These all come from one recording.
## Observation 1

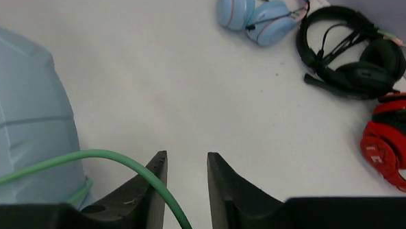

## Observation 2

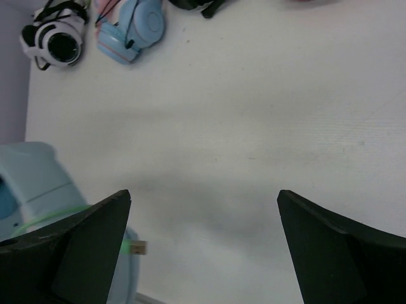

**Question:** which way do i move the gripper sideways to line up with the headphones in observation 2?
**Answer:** left

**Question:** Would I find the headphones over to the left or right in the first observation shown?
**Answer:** right

